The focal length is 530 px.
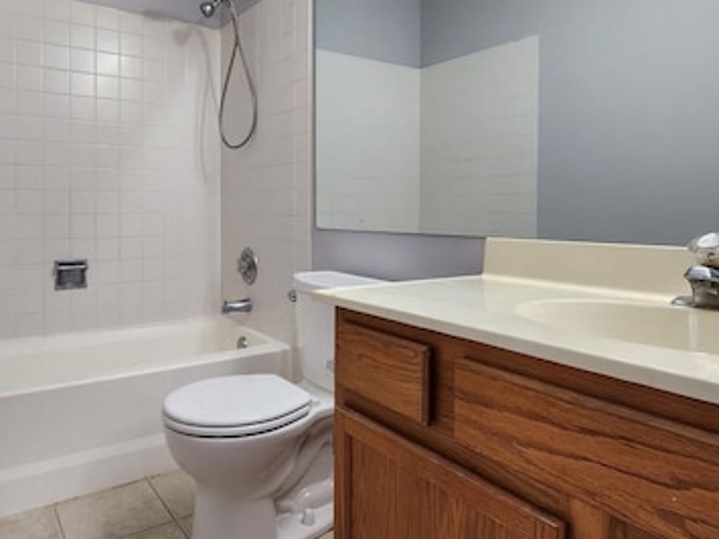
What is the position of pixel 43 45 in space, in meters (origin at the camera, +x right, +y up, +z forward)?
(-1.35, 0.96, 2.05)

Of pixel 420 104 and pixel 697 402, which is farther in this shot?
pixel 420 104

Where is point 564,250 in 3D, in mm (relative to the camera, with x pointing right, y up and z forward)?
(443, 51, 1227)

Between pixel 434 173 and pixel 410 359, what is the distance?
33.7 inches

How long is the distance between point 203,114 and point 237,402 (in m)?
1.62

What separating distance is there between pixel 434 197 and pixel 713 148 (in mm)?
703

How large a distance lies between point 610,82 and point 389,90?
0.71 m

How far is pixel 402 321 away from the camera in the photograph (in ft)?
2.94

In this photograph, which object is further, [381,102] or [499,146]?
[381,102]

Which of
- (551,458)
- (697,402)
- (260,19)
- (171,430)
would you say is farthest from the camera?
(260,19)

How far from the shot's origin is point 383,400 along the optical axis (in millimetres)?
952

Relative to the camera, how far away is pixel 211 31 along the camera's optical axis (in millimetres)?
2481

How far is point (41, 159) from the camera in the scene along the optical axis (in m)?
2.10

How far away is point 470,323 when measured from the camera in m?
0.79

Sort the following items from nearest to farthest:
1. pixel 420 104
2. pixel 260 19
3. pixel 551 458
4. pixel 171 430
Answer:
pixel 551 458 → pixel 171 430 → pixel 420 104 → pixel 260 19

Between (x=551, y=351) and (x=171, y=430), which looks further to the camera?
(x=171, y=430)

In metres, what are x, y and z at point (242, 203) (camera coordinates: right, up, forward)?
(-0.56, 0.32, 2.43)

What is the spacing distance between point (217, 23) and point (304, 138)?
989 millimetres

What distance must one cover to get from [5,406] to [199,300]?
1.08 metres

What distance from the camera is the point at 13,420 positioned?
5.36 ft

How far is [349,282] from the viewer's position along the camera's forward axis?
1.72 metres

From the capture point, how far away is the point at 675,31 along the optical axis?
1112 millimetres

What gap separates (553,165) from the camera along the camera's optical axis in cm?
133
